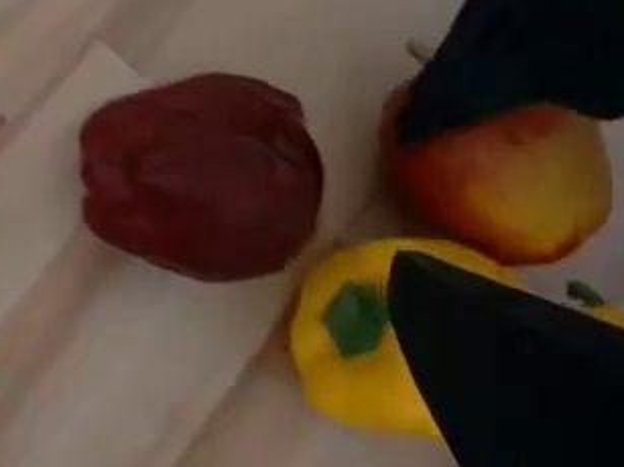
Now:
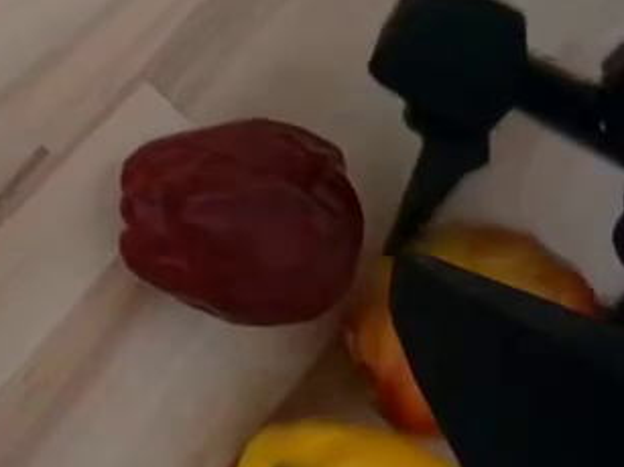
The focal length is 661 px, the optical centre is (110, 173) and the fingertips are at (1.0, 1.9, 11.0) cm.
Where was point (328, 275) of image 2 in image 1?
[290, 226]
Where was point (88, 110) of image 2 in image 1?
[43, 74]
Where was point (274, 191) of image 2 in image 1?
[234, 146]
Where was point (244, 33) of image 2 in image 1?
out of view
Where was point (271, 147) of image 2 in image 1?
[229, 101]
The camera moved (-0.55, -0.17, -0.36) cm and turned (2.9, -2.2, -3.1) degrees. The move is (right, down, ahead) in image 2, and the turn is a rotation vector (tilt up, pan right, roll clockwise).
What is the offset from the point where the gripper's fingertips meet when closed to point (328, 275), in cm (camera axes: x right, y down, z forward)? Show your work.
Same point in image 1: (290, 226)
Lens distortion: small
With the camera's turn undone = (290, 226) rotated by (-2.9, 2.2, 3.1) degrees = (315, 271)
Shift in x = 315 - 328 = -13 px
Pixels from centre = 315 - 110 = 205 px
Depth = (focal length × move right - pixels from centre × move ahead) / shift = (661 × (-0.55) - 205 × (-0.36)) / (-13) = (-363.55 - (-73.8)) / (-13) = -289.75 / (-13) = 22.3 cm
Right of the camera = (x - centre x) × depth / focal length = (328 - 110) × 22.3 / 661 = 7.4 cm
Down from the camera = (y - centre y) × depth / focal length = (275 - 173) × 22.3 / 661 = 3.4 cm
Offset = (right, down, depth) - fingertips = (7.4, 3.4, 22.3) - (1.0, 1.9, 11.0) = (6.4, 1.5, 11.3) cm
If I closed now, would that point be between the fingertips? no
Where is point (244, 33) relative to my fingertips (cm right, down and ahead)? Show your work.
Same point in image 1: out of view, so can't triangulate
Depth ≈ 28.8 cm
Right of the camera = (x - centre x) × depth / focal length = (244 - 110) × 28.8 / 661 = 5.8 cm
Down from the camera = (y - centre y) × depth / focal length = (33 - 173) × 28.8 / 661 = -6.1 cm
Offset = (right, down, depth) - fingertips = (5.8, -6.1, 28.8) - (1.0, 1.9, 11.0) = (4.8, -8.0, 17.8) cm
If I closed now, would that point be between the fingertips? no
